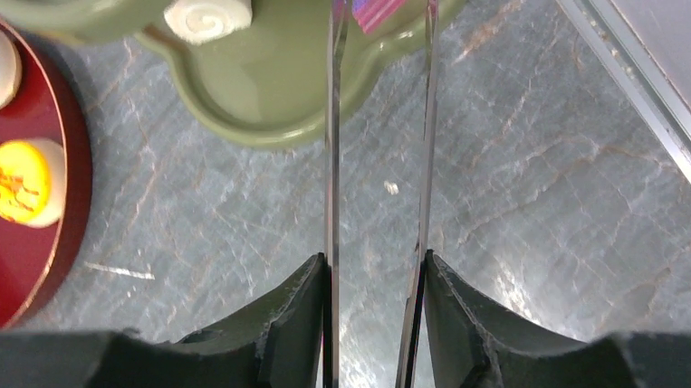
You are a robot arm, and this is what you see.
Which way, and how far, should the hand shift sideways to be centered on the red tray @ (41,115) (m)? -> Looks like 0.286 m to the left.
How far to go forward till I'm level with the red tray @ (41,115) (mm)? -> Roughly 194 mm ahead of the tips.
